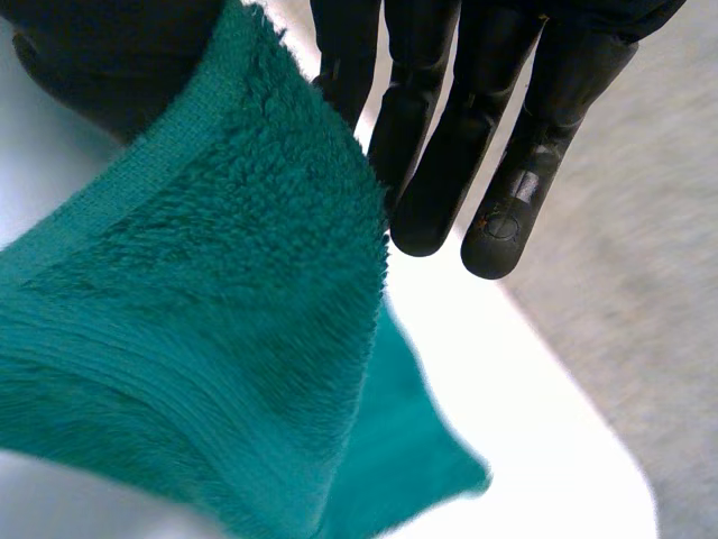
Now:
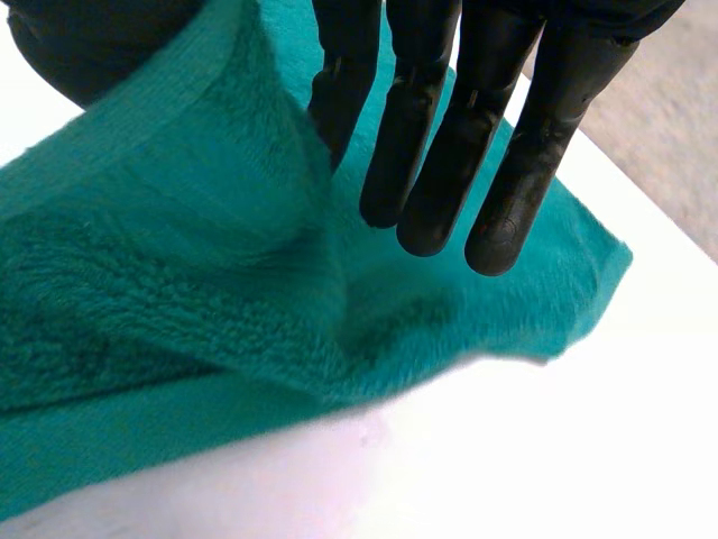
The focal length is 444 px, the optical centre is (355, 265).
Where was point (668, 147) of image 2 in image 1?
[542, 287]
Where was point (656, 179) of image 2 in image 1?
[534, 309]
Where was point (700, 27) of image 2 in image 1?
[562, 207]
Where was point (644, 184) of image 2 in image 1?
[525, 311]
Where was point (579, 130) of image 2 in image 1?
hidden
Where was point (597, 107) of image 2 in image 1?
hidden
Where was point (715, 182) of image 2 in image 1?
[572, 318]
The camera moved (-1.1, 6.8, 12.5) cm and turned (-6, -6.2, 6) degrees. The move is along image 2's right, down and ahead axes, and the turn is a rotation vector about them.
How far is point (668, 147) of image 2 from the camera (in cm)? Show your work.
Same point in image 1: (542, 287)
Lens distortion: small
With the camera's turn undone = (542, 287) rotated by (6, 6.2, -6) degrees = (601, 217)
Parallax in y = 217 - 147 = 70 px
Pixels from centre = 217 - 265 = -48 px
Depth = (focal length * move down - pixels from centre * move ahead) / parallax = (444 * 6.8 - (-48) * 12.5) / 70 = (3019.2 - (-600)) / 70 = 3619.2 / 70 = 51.7 cm
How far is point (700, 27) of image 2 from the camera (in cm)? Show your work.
Same point in image 1: (562, 207)
Lens distortion: small
With the camera's turn undone = (562, 207) rotated by (6, 6.2, -6) degrees = (619, 128)
Parallax in y = 128 - 27 = 101 px
Pixels from centre = 128 - 265 = -137 px
Depth = (focal length * move down - pixels from centre * move ahead) / parallax = (444 * 6.8 - (-137) * 12.5) / 101 = (3019.2 - (-1712.5)) / 101 = 4731.7 / 101 = 46.8 cm
